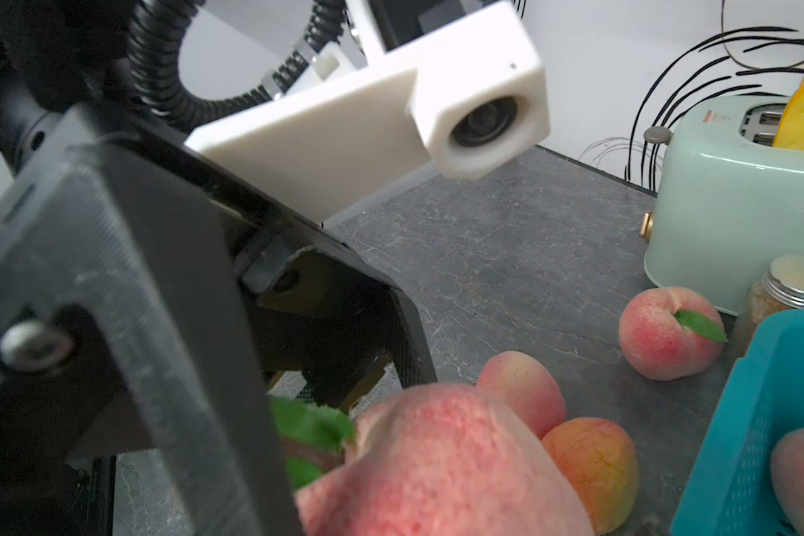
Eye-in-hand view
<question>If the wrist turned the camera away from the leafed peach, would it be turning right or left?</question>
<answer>left</answer>
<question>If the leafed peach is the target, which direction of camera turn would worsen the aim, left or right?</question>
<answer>left</answer>
